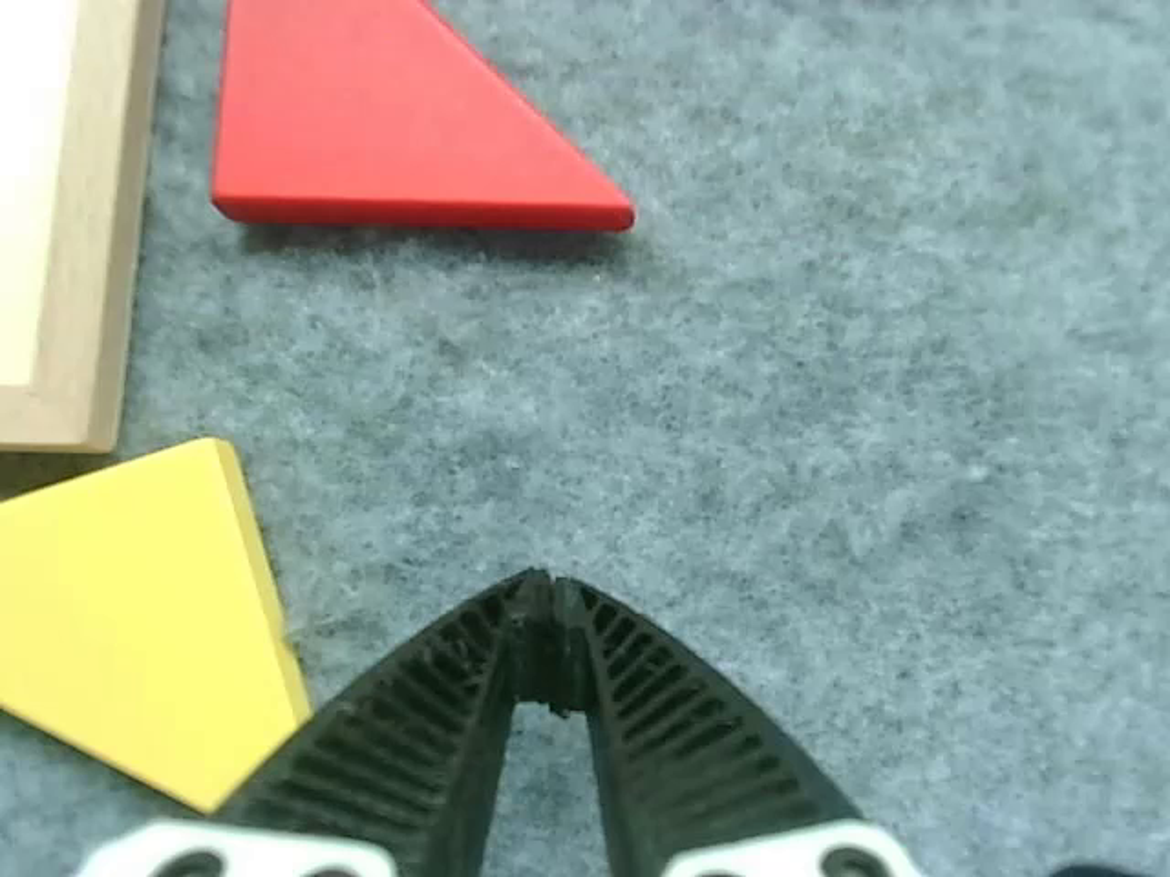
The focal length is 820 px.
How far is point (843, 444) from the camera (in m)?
0.137
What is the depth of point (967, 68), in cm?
14.8
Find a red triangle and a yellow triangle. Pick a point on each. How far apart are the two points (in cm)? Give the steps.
Red triangle: at (375, 123), depth ≈ 13.3 cm
Yellow triangle: at (128, 612), depth ≈ 12.1 cm
Gap in the image plane ≈ 8.3 cm
Depth gap = 13.3 - 12.1 = 1.2 cm
Straight-line distance = sqrt(gap in the image plane^2 + depth gap^2) = sqrt(8.3^2 + 1.2^2) = 8.4 cm
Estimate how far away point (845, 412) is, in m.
0.138
